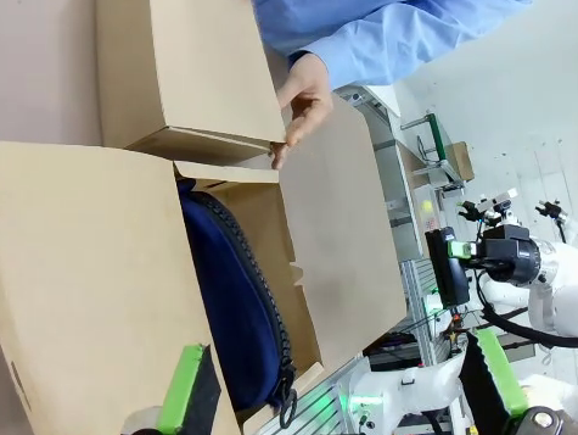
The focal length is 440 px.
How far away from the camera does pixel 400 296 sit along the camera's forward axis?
114.9 cm

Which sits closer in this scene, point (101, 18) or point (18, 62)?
point (18, 62)

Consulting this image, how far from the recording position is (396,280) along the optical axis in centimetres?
113.9

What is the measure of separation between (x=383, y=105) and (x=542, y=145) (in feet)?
7.184

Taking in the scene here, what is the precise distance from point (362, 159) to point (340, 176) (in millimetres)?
199

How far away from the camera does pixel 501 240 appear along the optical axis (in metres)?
0.594

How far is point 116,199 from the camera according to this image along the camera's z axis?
0.904 ft

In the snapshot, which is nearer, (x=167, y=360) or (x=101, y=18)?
(x=167, y=360)

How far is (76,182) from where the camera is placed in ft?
0.792

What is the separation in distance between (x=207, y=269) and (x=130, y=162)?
0.123 m

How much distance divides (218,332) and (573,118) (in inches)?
142.84

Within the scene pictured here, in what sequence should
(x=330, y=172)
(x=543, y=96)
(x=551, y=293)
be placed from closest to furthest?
(x=551, y=293)
(x=330, y=172)
(x=543, y=96)

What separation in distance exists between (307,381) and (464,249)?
293 millimetres

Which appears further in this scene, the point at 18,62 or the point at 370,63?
the point at 370,63

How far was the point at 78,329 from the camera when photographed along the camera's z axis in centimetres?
21.1

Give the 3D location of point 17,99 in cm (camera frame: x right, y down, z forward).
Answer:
(-22.9, -10.0, 31.5)

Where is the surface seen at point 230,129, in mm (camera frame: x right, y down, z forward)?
(-59, -88, 437)

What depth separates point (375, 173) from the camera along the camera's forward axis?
3.929 feet

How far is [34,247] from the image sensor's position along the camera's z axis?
0.648 ft

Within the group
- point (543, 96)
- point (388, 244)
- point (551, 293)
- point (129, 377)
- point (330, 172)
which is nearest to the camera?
point (129, 377)

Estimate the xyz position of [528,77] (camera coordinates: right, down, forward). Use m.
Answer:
(1.965, -1.186, 3.163)

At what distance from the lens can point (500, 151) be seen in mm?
3283

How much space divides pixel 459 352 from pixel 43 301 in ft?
8.686
